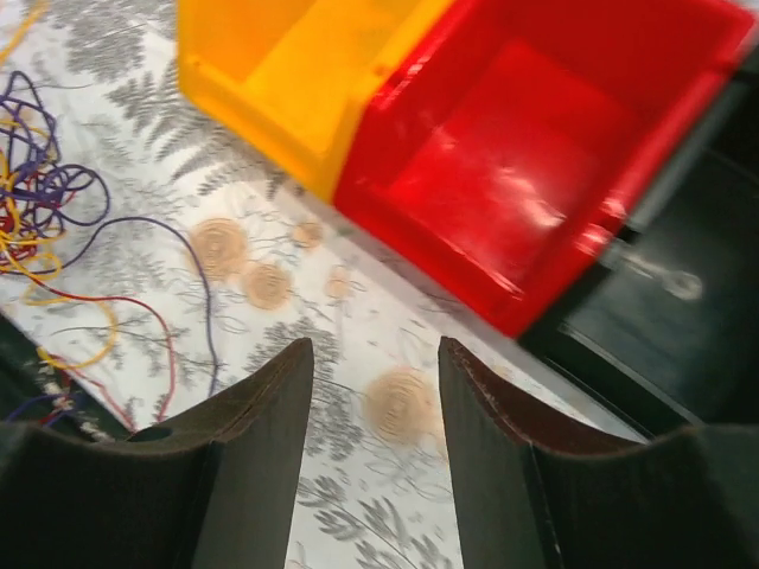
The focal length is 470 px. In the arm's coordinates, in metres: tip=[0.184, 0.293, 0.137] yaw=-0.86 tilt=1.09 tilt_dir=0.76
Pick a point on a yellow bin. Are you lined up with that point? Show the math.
Yellow bin: pixel (288, 71)
Where the gripper would land if lowered straight down: (396, 367)
Offset right in the image: about -0.069 m
Offset up in the image: about 0.190 m
Image right, in the arm's axes = (cos(yaw), sin(yaw)) = (cos(-0.86), sin(-0.86)) = (0.652, -0.758)
Image up, in the arm's axes = (-sin(yaw), cos(yaw)) = (0.758, 0.652)
Move = offset right * image right + offset up * image up = -0.069 * (0.652, -0.758) + 0.190 * (0.758, 0.652) = (0.099, 0.176) m
New position = tip + move = (0.184, 0.293) + (0.099, 0.176) = (0.283, 0.469) m
Length of the move = sqrt(0.099^2 + 0.176^2) = 0.202 m
Lined up (within 0.02 m)? 0.202 >= 0.02, so no
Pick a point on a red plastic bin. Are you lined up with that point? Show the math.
Red plastic bin: pixel (506, 151)
Where the gripper would land if lowered straight down: (396, 367)
Offset right in the image: about 0.068 m
Offset up in the image: about 0.130 m
Image right, in the arm's axes = (cos(yaw), sin(yaw)) = (cos(-0.86), sin(-0.86)) = (0.652, -0.758)
Image up, in the arm's axes = (-sin(yaw), cos(yaw)) = (0.758, 0.652)
Move = offset right * image right + offset up * image up = 0.068 * (0.652, -0.758) + 0.130 * (0.758, 0.652) = (0.143, 0.033) m
New position = tip + move = (0.184, 0.293) + (0.143, 0.033) = (0.327, 0.326) m
Length of the move = sqrt(0.143^2 + 0.033^2) = 0.147 m
Lined up (within 0.02 m)? 0.147 >= 0.02, so no
